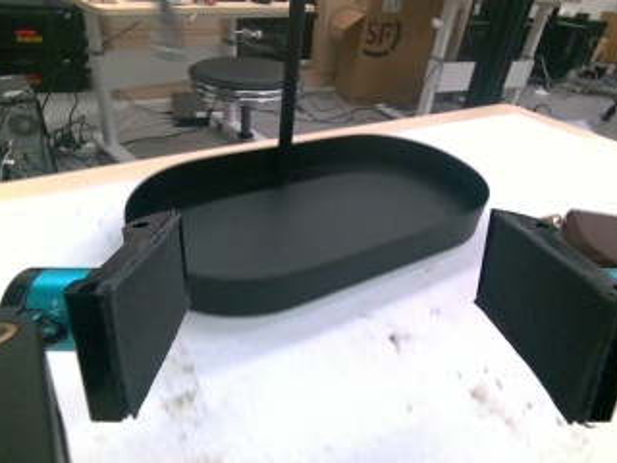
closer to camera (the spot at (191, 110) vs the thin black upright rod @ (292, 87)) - The thin black upright rod @ (292, 87).
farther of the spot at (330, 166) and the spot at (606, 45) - The spot at (606, 45).
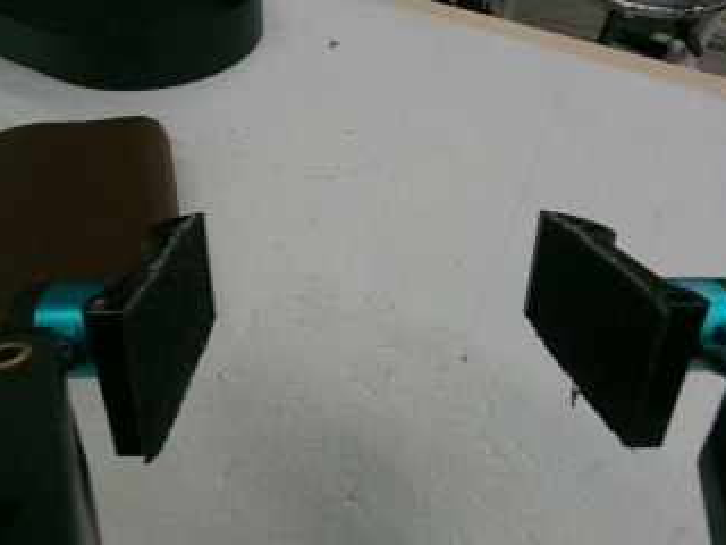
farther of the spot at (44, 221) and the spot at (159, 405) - The spot at (44, 221).
